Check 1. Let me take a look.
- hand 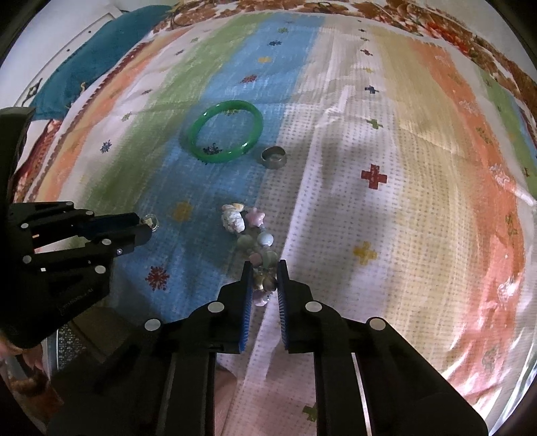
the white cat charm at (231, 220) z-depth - 14 cm
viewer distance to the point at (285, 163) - 16 cm
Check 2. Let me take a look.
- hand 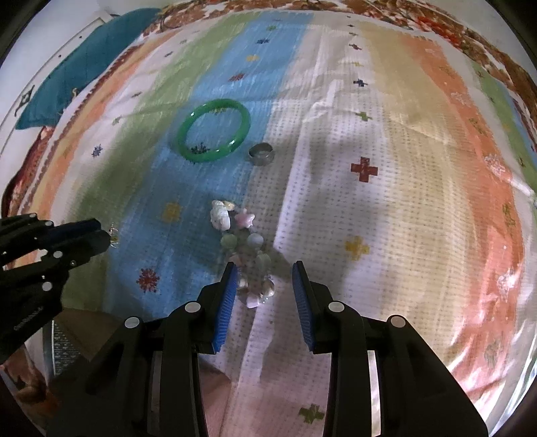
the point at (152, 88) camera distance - 24 cm
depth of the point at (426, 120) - 14 cm
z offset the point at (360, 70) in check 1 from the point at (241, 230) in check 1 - 5 cm
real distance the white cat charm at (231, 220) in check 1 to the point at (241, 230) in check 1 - 1 cm
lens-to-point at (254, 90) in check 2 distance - 19 cm
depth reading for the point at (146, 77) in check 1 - 27 cm
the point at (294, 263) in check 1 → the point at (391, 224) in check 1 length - 7 cm
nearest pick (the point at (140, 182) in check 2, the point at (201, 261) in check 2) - the point at (201, 261) in check 2
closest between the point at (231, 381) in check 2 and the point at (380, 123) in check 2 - the point at (231, 381) in check 2
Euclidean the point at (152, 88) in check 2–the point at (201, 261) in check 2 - 28 cm
